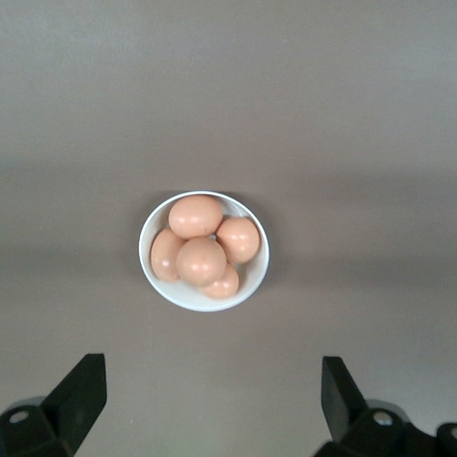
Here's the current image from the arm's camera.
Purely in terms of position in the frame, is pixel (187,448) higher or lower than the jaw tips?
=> Lower
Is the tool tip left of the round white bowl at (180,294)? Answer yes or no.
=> No
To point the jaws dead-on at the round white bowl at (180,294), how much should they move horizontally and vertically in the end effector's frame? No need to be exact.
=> 2 in left and 1 in down
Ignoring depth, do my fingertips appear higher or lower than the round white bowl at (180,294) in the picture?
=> Lower
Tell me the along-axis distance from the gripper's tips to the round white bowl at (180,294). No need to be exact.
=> ~8 in
